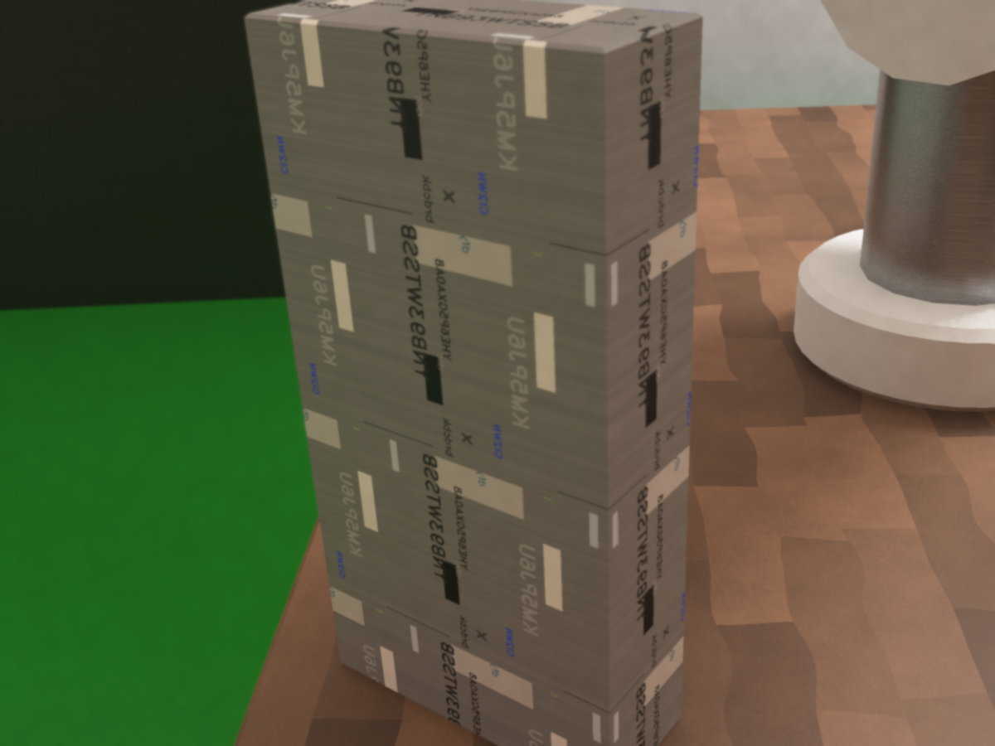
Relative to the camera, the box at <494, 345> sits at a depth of 235 mm.
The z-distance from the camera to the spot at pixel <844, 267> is 474 mm.
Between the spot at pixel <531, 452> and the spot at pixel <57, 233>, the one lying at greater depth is the spot at pixel <57, 233>.
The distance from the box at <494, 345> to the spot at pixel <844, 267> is 282 mm.
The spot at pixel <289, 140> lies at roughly 248 mm from the camera.
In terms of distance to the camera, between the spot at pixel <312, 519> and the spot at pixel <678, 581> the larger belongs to the spot at pixel <312, 519>.
